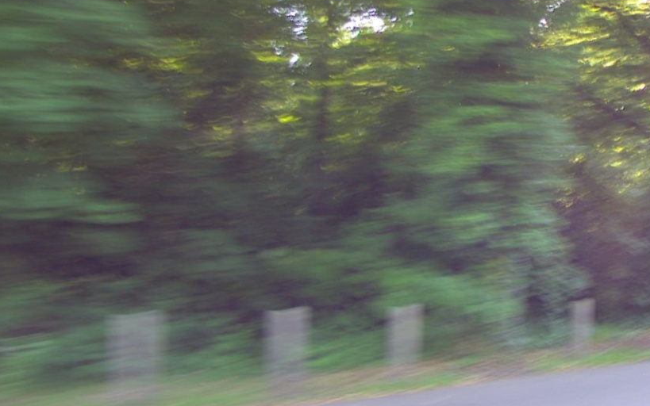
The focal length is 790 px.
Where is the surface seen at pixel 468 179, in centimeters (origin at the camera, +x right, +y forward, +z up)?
(188, 1014, 29)

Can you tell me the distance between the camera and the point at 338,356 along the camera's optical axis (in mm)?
10354

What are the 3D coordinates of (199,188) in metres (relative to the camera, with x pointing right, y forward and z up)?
(-1.98, 13.01, 0.21)

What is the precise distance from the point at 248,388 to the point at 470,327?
3.84m

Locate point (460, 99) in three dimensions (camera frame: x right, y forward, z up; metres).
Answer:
(1.77, 10.16, 1.28)

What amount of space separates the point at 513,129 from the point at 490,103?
16.0 inches

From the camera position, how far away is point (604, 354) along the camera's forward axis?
11356 mm

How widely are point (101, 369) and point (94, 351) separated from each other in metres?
0.25

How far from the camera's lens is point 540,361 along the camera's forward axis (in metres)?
10.4

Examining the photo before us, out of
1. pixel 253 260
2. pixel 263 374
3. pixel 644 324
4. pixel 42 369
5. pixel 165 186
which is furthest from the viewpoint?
pixel 644 324

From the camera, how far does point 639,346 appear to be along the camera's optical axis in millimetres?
12296

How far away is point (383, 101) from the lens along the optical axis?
20.0 metres

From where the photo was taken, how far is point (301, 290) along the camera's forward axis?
12.6 meters

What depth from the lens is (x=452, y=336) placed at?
10838mm

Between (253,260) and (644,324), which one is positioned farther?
(644,324)

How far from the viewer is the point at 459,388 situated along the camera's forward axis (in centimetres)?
860

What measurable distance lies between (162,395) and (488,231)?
4766mm

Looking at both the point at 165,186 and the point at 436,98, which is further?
the point at 165,186

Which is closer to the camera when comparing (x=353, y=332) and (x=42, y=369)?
(x=42, y=369)

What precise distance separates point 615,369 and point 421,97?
4.41 meters

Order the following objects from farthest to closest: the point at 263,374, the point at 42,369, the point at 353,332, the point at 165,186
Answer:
the point at 165,186
the point at 353,332
the point at 263,374
the point at 42,369

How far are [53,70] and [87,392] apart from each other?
3.03 metres

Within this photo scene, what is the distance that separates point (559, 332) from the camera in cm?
1328
